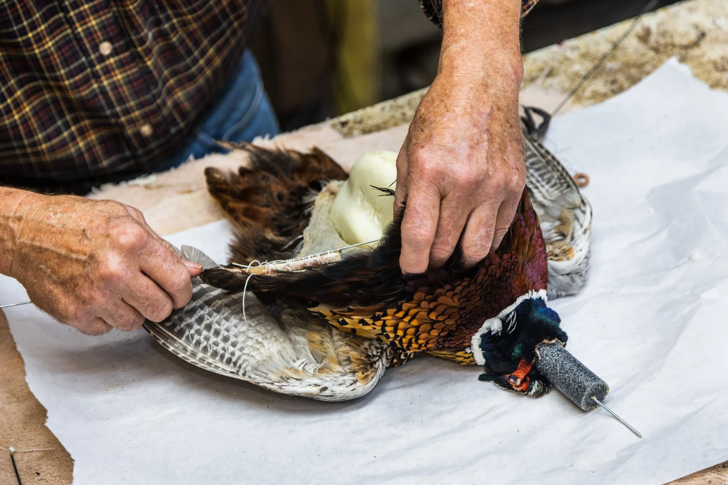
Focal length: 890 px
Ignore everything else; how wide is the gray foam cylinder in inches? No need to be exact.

1 inch

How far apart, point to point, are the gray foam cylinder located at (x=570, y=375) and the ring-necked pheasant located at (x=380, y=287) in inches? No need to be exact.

6 inches

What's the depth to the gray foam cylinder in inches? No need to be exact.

26 inches

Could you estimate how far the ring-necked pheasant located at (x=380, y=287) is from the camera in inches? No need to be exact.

25 inches

